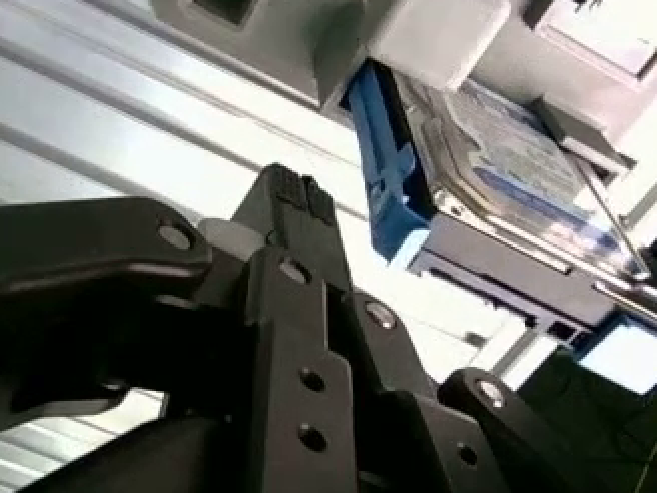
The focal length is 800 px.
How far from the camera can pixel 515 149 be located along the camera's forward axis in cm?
30.1

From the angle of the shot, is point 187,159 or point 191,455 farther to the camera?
point 187,159

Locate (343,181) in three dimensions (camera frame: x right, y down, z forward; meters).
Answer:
(0.007, -0.031, 0.391)

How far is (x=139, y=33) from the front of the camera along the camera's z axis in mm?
345

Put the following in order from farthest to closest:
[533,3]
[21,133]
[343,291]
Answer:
[21,133]
[533,3]
[343,291]

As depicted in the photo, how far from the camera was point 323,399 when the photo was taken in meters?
0.093

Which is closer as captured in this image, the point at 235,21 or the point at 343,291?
the point at 343,291

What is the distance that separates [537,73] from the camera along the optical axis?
14.14 inches

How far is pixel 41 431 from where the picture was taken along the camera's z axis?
46.6 cm

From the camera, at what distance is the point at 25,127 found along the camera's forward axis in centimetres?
36.4

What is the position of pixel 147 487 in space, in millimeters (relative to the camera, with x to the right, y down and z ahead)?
(-18, 24, 76)

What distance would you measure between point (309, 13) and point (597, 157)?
134mm

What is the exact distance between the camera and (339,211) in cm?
40.0

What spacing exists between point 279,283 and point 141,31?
256mm

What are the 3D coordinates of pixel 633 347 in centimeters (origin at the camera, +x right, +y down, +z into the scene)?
(9.0, 3.0, 24.5)

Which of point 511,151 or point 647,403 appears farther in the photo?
point 647,403

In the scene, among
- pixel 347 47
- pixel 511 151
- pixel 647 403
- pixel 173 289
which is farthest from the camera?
pixel 647 403

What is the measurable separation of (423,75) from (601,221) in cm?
10.8

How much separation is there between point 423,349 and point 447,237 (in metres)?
0.232

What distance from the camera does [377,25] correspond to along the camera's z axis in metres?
0.205

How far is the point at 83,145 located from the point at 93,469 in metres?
0.319

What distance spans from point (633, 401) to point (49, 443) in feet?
4.474

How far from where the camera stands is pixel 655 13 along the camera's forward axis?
337 millimetres
